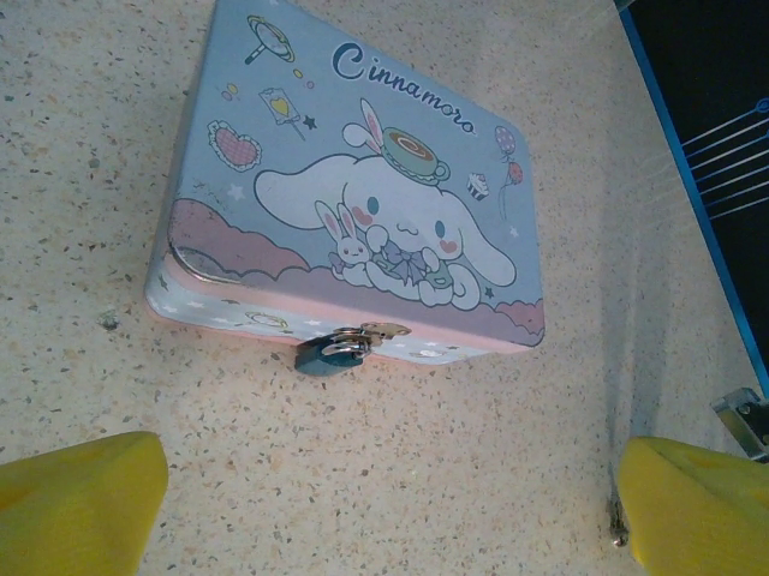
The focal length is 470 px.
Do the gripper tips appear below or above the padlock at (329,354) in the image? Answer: Below.
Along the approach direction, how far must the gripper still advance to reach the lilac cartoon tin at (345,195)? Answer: 0.111m.
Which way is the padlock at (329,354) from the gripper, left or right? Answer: Left.
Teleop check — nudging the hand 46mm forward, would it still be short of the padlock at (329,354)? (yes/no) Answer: Yes.
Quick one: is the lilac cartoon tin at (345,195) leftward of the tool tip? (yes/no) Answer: Yes.
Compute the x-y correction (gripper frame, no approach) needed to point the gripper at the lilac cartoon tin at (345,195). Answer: Left by 0.019m / up by 0.022m.
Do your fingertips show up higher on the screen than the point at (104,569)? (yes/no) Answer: Yes.
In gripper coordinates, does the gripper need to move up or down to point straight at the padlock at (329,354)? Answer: Down.
